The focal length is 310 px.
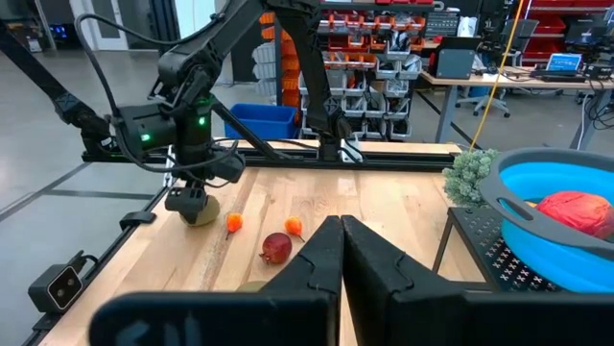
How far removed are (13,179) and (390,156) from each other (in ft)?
9.72

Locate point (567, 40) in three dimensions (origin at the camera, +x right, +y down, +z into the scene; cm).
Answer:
(332.2, -172.1, 391.2)

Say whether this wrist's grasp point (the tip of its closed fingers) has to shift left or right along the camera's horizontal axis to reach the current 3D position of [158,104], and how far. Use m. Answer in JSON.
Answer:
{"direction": "left", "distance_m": 0.219}

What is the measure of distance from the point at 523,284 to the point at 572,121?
14.987 ft

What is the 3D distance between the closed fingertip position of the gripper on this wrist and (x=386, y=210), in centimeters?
54.1

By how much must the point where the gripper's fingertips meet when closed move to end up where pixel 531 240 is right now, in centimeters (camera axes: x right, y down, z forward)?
(19.3, 4.1, 16.9)

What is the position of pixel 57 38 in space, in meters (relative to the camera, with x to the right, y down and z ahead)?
(-4.255, -2.303, 5.159)

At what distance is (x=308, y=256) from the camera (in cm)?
7.3

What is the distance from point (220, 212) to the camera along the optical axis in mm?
614

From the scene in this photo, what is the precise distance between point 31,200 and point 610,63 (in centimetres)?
437.1

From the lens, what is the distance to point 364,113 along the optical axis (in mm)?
2349

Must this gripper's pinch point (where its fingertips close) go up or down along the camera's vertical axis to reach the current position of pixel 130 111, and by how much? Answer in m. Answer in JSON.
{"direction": "up", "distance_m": 0.102}

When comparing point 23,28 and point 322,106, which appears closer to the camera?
point 322,106

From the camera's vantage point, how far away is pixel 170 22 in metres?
4.48

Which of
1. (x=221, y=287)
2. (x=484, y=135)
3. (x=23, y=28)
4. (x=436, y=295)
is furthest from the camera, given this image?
(x=23, y=28)

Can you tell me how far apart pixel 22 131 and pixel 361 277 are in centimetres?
445.4

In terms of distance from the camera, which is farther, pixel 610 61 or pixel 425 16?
pixel 610 61

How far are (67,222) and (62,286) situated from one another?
192.6cm

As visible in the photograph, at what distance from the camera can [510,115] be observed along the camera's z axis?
12.515 feet

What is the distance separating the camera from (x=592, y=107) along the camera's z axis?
2321 millimetres

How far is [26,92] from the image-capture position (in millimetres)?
4518

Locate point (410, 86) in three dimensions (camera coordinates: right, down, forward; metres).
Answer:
(0.743, -0.644, 2.250)

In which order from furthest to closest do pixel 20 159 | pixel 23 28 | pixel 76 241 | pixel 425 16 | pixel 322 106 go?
pixel 23 28, pixel 20 159, pixel 425 16, pixel 76 241, pixel 322 106

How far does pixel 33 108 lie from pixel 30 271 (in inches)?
136.42

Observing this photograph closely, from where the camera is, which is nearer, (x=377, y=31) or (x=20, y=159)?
(x=377, y=31)

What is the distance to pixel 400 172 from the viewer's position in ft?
2.53

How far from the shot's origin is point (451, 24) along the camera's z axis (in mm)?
3586
